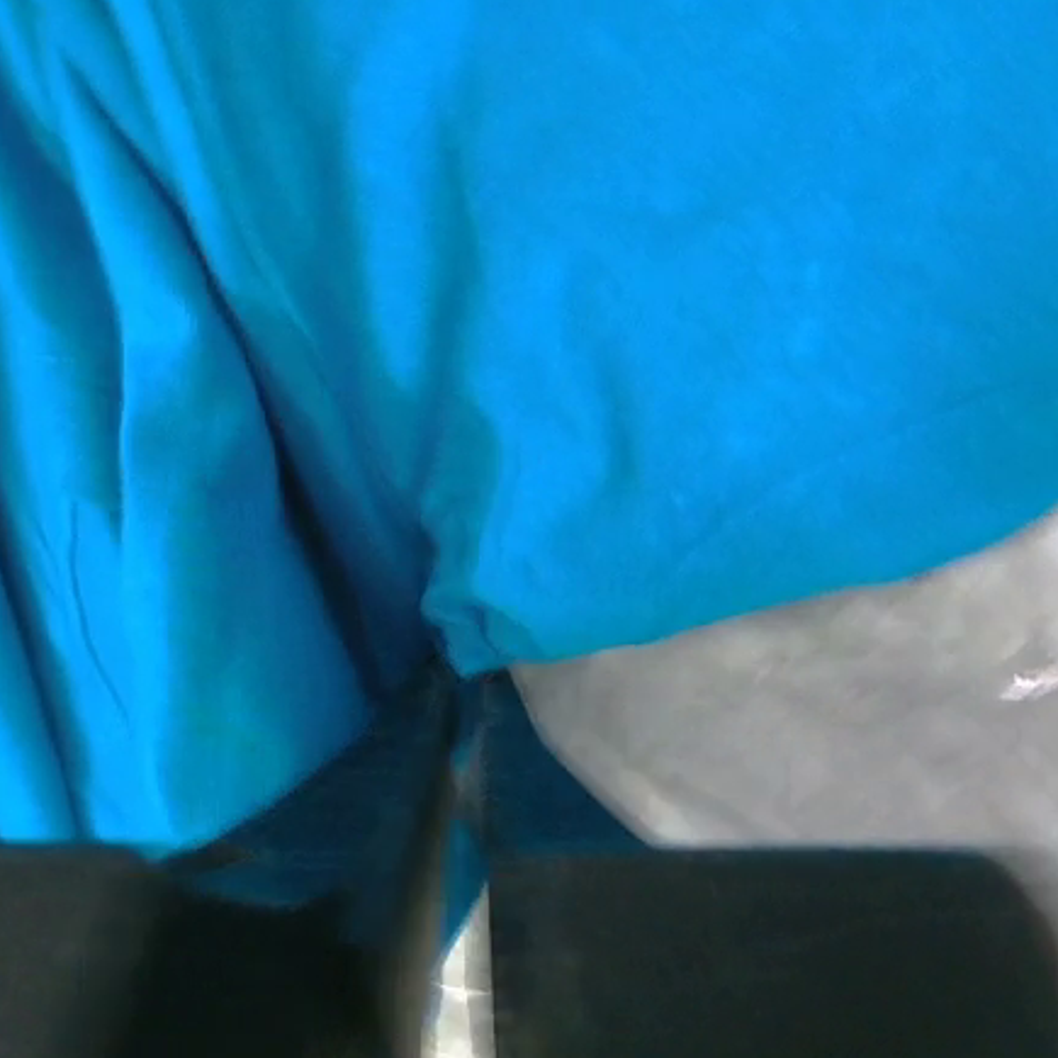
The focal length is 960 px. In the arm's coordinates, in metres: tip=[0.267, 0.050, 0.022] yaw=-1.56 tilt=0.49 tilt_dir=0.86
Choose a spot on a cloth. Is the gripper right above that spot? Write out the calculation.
Cloth: at (190, 353)
Spot straight below the gripper: (485, 650)
Gap right in the picture ≈ -0.051 m
Gap up in the picture ≈ 0.044 m
Picture right, in the arm's axes = (cos(yaw), sin(yaw)) = (cos(-1.56), sin(-1.56)) = (0.011, -1.000)
Picture up, in the arm's axes = (-sin(yaw), cos(yaw)) = (1.000, 0.011)
Move = gap right × picture right + gap up × picture up = -0.051 × (0.011, -1.000) + 0.044 × (1.000, 0.011) = (0.043, 0.051) m
Target = tip + move = (0.267, 0.050) + (0.043, 0.051) = (0.310, 0.101) m
Length of the move = √(0.043² + 0.051²) = 0.067 m
Lined up (within 0.02 m)? 0.067 ≥ 0.02, so no
